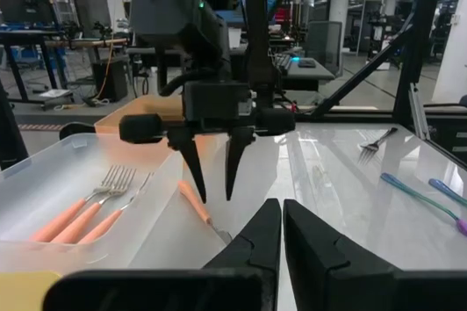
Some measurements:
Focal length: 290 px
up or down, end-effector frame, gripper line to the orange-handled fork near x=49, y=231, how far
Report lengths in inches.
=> 5.2 in down
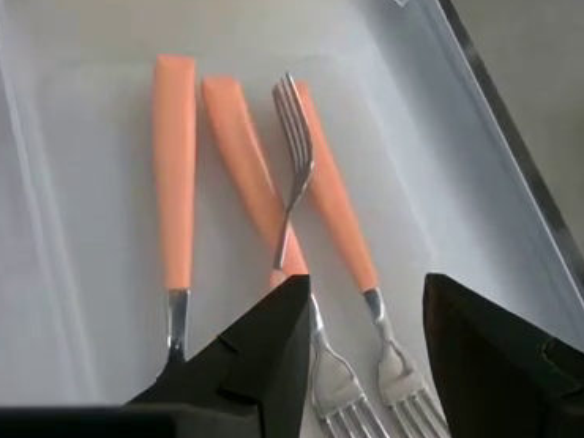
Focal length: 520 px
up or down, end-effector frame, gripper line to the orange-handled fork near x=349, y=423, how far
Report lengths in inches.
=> 4.1 in down
